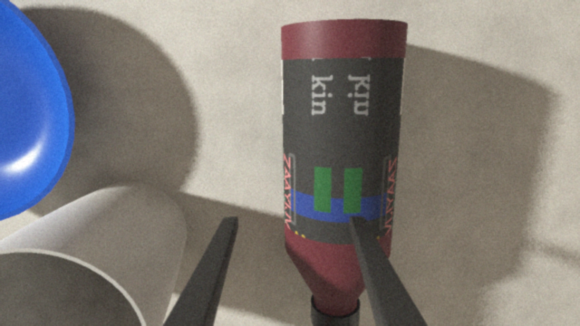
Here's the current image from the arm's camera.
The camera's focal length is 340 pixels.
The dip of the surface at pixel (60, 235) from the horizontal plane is 89°.
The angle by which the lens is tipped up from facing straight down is 16°.
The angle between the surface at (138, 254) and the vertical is 3°.
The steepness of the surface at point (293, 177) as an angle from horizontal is 60°.
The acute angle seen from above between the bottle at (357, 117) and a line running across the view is 89°.
